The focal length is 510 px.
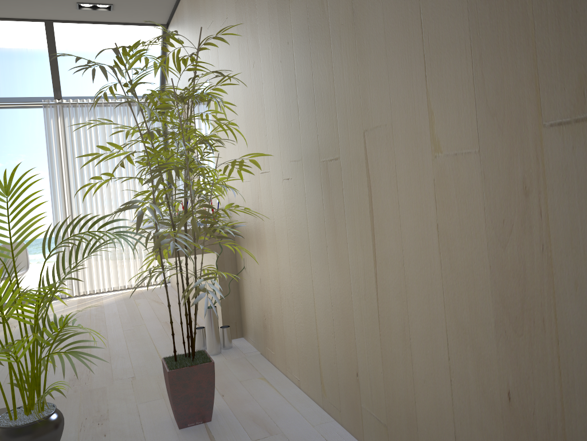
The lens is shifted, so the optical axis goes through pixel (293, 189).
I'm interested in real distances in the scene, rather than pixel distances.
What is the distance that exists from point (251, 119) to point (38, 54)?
46.5ft

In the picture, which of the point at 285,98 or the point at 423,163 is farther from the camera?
the point at 285,98

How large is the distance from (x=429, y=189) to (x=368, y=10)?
64cm

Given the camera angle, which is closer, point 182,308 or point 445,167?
point 445,167

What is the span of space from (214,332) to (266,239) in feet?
2.50

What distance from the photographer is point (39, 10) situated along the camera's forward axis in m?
4.55

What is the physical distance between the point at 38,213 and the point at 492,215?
15452 millimetres

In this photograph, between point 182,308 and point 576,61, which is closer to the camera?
point 576,61

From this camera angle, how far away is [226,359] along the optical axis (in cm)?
304

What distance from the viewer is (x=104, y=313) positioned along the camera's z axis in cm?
454

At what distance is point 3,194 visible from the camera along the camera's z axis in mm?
1795

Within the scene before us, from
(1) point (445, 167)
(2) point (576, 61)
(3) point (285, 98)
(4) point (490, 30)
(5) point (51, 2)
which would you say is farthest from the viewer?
(5) point (51, 2)

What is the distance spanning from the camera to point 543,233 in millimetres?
1081

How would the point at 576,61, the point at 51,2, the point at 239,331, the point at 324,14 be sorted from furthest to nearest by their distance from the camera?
1. the point at 51,2
2. the point at 239,331
3. the point at 324,14
4. the point at 576,61

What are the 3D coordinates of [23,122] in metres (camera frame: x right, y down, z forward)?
(-7.68, -1.93, 14.46)

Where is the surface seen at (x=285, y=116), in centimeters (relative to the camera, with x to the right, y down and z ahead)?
(-4, -35, 240)

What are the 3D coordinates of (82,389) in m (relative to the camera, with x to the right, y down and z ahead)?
(-1.14, 1.08, 2.74)

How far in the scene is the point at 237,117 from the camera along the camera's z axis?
3144 mm

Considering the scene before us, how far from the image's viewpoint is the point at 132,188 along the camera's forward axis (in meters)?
5.63

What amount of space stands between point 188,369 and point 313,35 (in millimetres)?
1492

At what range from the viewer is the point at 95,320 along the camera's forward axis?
14.2 ft

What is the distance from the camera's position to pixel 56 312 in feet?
15.6

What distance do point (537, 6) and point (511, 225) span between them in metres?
0.47
